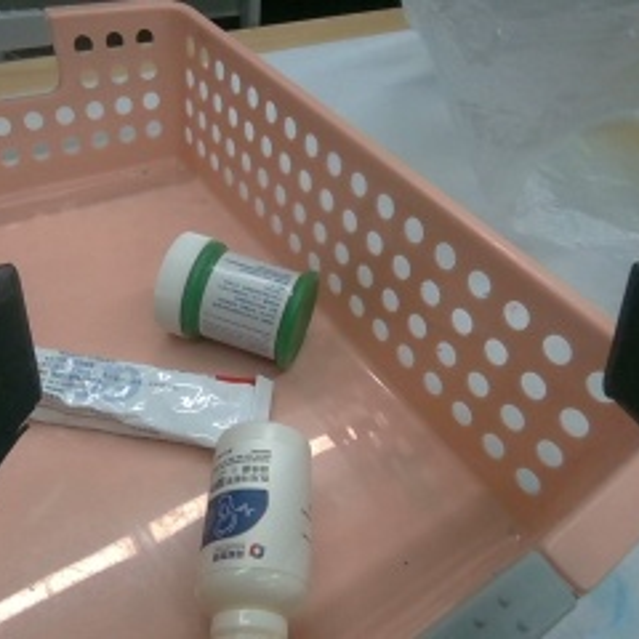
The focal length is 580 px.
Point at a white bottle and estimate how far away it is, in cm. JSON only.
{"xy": [256, 555], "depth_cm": 14.8}
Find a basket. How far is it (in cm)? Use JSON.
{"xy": [485, 469], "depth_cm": 19.7}
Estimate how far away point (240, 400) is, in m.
0.210
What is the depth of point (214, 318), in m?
0.214
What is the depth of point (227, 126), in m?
0.274
